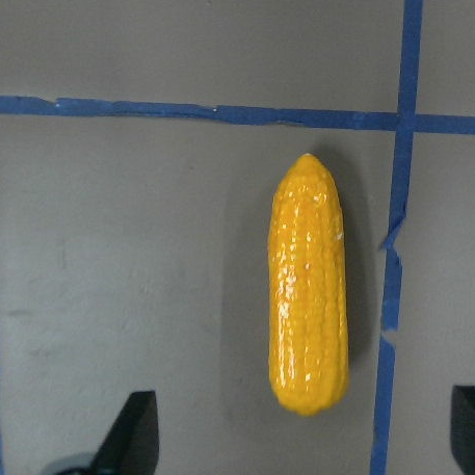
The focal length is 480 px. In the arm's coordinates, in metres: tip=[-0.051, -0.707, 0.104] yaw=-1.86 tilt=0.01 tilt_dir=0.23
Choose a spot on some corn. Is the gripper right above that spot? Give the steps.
Corn: at (308, 363)
Where the gripper would land: (291, 335)
Error right in the picture ≈ 0.008 m
Error up in the picture ≈ -0.013 m
Picture right, in the arm's axes = (cos(yaw), sin(yaw)) = (cos(-1.86), sin(-1.86)) = (-0.285, -0.958)
Picture up, in the arm's axes = (-sin(yaw), cos(yaw)) = (0.958, -0.285)
Move = error right × picture right + error up × picture up = 0.008 × (-0.285, -0.958) + (-0.013) × (0.958, -0.285) = (-0.015, -0.004) m
New position = tip + move = (-0.051, -0.707) + (-0.015, -0.004) = (-0.066, -0.711) m
Distance to move = √((-0.015)² + (-0.004)²) = 0.016 m
Lined up (within 0.02 m)? 0.016 < 0.02, so yes
